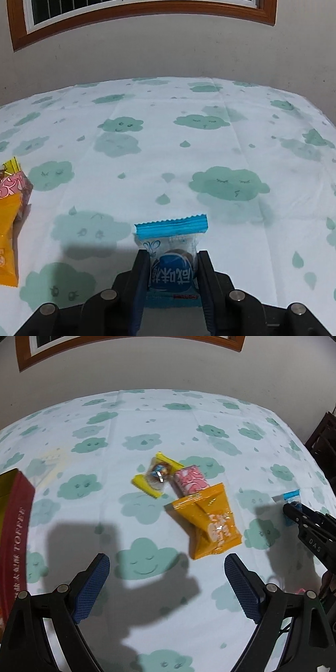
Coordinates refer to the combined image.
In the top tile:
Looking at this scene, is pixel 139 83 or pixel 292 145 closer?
pixel 292 145

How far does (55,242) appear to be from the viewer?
138mm

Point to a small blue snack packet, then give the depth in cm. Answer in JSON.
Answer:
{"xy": [172, 261], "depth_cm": 9.6}

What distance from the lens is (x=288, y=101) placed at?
1.191 feet

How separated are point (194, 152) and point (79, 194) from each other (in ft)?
0.409

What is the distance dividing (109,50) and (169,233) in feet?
3.796

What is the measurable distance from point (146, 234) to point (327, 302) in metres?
0.138

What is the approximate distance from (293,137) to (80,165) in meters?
0.275

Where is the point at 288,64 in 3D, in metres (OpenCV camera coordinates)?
(0.661, -0.619, 0.912)

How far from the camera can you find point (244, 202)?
16.3 cm

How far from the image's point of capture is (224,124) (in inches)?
10.61

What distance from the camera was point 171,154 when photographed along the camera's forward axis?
0.216 metres

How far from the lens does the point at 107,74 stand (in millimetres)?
1061

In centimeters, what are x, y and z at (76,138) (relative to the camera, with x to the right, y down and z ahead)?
(-12.2, -4.3, 25.7)

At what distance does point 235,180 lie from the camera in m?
0.184

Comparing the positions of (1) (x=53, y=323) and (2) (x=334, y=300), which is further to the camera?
(2) (x=334, y=300)

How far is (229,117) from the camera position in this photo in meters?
0.288

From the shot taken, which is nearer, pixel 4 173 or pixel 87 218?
pixel 87 218
